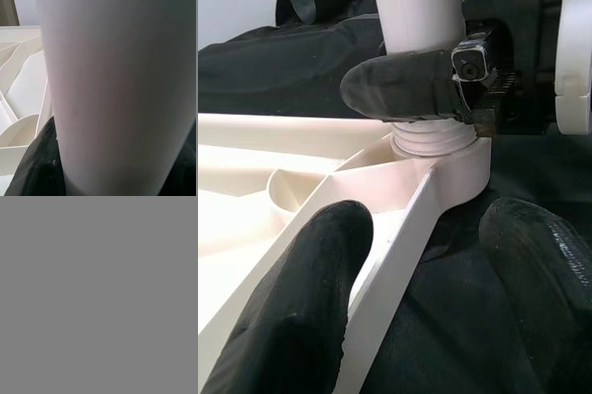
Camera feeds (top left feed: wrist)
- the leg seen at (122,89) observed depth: 0.047 m.
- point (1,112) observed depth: 0.198 m.
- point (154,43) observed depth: 0.042 m.
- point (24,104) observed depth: 0.196 m.
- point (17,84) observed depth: 0.241 m.
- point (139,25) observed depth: 0.040 m.
